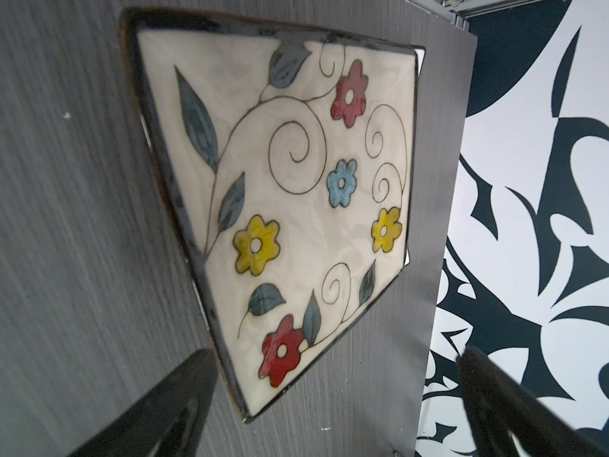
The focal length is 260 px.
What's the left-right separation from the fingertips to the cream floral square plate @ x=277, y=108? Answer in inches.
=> Just about 1.2 inches to the left.
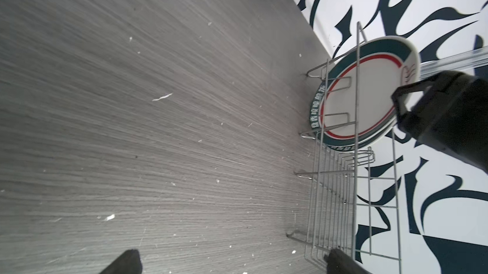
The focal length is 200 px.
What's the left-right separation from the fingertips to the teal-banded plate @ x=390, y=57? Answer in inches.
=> Just about 11.0 inches to the right.
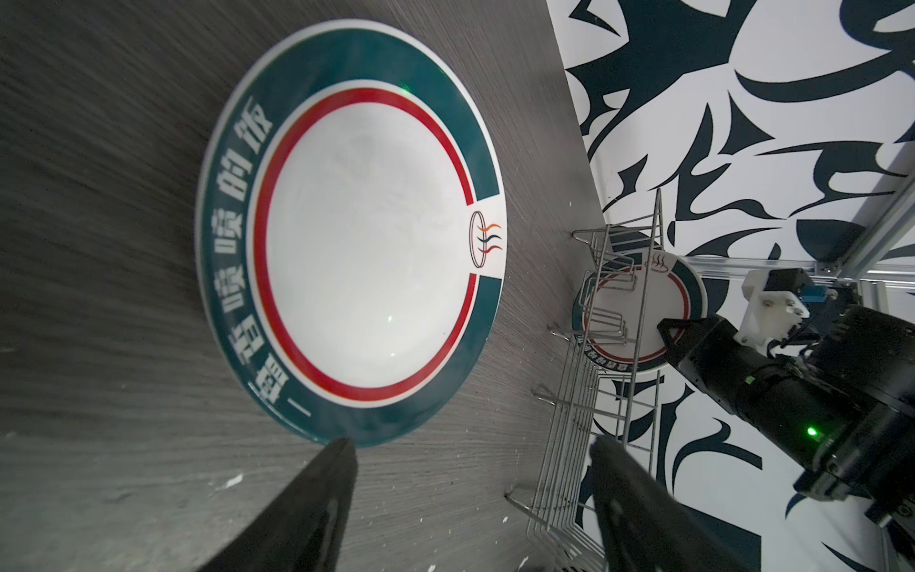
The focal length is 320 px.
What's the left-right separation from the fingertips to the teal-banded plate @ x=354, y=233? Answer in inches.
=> Just about 2.3 inches to the left.
